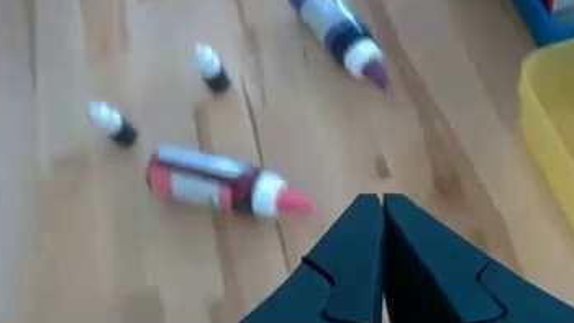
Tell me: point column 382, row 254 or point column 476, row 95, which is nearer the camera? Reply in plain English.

Between point column 382, row 254 and point column 476, row 95, the one that comes first in depth is point column 382, row 254.

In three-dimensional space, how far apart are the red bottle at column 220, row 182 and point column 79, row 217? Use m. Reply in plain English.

A straight line from the red bottle at column 220, row 182 to point column 79, row 217 would be 0.125 m long.

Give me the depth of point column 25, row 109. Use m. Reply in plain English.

From the viewpoint of this photo, point column 25, row 109 is 0.469 m away.

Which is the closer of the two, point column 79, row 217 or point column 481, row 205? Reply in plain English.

In the comparison between point column 79, row 217 and point column 481, row 205, the closer to the camera is point column 481, row 205.

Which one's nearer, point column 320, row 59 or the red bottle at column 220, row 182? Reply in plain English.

For point column 320, row 59 versus the red bottle at column 220, row 182, closer to the camera is the red bottle at column 220, row 182.

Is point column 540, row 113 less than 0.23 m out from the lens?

No

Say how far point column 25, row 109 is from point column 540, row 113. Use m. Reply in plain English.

The distance from point column 25, row 109 to point column 540, row 113 is 0.406 m.

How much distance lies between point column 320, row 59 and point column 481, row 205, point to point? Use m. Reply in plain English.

Straight-line distance, point column 320, row 59 to point column 481, row 205: 0.169 m.

